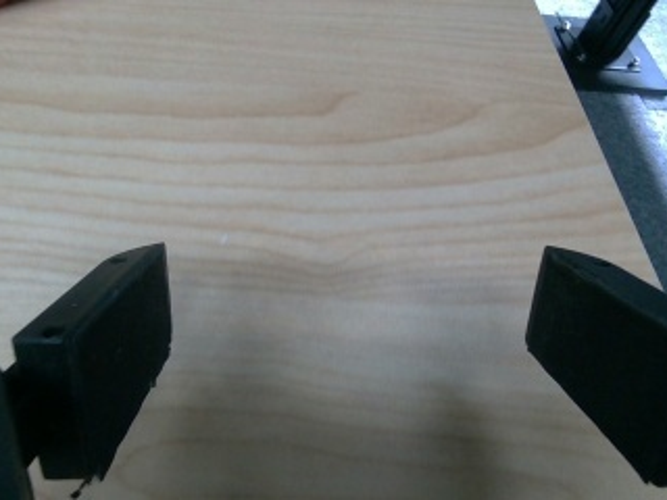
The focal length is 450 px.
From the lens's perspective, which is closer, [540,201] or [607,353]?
[607,353]

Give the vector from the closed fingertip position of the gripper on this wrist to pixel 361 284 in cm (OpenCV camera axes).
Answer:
(0.7, 0.3, 1.8)

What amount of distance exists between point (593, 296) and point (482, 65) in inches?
5.49

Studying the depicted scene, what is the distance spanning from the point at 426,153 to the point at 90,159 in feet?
0.371

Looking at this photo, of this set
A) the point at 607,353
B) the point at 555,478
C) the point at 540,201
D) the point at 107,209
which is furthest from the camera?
the point at 540,201

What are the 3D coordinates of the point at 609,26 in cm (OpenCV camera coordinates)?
(74.1, -60.4, 126.2)

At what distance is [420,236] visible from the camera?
14.2cm

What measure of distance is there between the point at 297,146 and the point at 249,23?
7.2 cm

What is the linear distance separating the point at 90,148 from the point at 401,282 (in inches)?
4.30

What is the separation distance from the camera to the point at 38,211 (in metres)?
0.130

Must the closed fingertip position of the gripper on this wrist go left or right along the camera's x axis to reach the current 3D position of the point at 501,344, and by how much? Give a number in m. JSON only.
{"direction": "right", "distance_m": 0.044}

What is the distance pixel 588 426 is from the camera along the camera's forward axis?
118 millimetres

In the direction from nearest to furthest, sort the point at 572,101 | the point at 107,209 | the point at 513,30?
the point at 107,209, the point at 572,101, the point at 513,30

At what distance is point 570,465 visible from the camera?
0.113 meters

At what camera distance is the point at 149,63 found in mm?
169

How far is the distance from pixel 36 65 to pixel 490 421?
7.62 inches

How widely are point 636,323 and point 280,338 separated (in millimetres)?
78

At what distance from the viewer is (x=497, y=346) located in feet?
0.415

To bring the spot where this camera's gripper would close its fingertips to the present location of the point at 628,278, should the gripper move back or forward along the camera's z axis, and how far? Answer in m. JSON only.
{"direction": "back", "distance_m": 0.030}

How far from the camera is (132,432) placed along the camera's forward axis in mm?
103

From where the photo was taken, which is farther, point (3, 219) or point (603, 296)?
point (3, 219)

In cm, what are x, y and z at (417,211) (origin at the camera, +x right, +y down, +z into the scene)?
(2.7, -1.2, 14.7)

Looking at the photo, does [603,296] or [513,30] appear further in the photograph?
[513,30]

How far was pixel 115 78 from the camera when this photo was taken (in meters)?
0.163

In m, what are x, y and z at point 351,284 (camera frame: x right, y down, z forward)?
(0.005, 0.010, 0.131)

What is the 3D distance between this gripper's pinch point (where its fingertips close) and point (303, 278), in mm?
20

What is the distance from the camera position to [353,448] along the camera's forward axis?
0.108 metres
